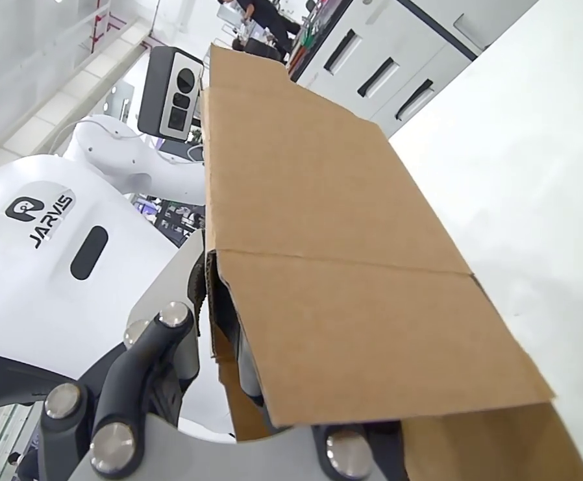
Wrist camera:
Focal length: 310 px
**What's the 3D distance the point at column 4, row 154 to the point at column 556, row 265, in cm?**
540.7 centimetres

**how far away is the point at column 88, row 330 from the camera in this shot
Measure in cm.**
28.2 centimetres

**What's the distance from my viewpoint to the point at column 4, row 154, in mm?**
3572 millimetres

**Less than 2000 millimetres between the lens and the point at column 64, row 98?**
no

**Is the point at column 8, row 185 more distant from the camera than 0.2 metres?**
yes

